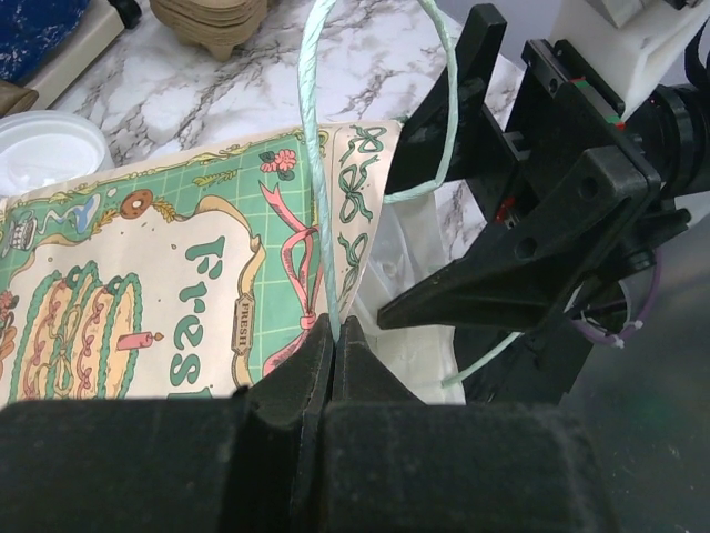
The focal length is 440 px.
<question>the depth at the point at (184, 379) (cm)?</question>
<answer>That's 17.9 centimetres.</answer>
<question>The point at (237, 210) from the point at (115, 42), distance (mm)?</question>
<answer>Approximately 395 millimetres.</answer>
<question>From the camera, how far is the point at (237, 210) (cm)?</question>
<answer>It's 20.1 centimetres away.</answer>
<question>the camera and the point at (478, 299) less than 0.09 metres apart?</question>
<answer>no</answer>
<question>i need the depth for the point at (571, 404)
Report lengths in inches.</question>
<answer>The depth is 16.5 inches.</answer>
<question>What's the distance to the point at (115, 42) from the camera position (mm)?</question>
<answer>The depth is 460 millimetres.</answer>
